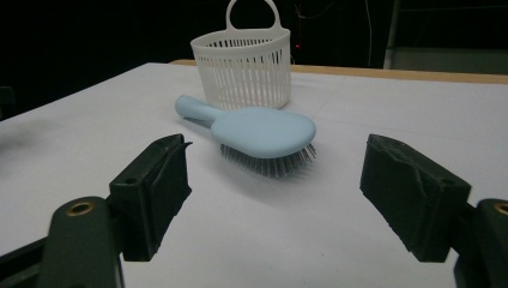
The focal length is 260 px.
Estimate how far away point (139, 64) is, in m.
0.985
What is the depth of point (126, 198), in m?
0.066
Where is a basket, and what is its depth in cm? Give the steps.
Location: (242, 57)
Opposite edges: (194, 56), (289, 53)
Size in the image = sqrt((289 - 194)^2 + (56 - 53)^2) = 95 px
True size ≈ 12.0 cm
Depth = focal length * true size / size in the image = 260 * 12.0 / 95 = 32.8 cm
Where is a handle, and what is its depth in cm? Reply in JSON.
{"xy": [191, 108], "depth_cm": 34.0}
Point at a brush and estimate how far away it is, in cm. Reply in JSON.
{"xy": [264, 135], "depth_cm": 22.3}
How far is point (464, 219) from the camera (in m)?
0.066
